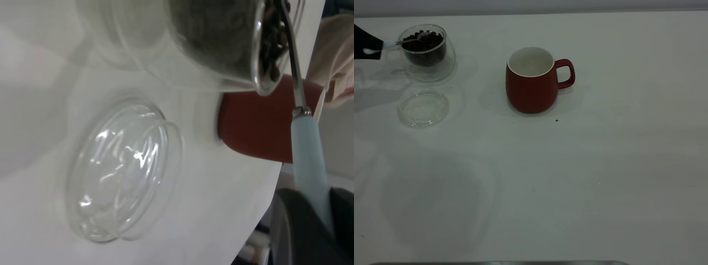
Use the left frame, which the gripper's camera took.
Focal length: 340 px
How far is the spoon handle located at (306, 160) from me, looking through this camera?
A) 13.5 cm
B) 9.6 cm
A)

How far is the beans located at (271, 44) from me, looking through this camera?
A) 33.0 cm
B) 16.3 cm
B)

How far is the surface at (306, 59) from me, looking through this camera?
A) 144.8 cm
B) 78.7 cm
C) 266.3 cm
B)

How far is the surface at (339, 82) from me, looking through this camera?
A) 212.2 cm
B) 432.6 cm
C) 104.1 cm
C)

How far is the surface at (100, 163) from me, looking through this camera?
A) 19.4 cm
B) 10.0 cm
A)

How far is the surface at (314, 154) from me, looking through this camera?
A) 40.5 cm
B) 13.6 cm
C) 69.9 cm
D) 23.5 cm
B)

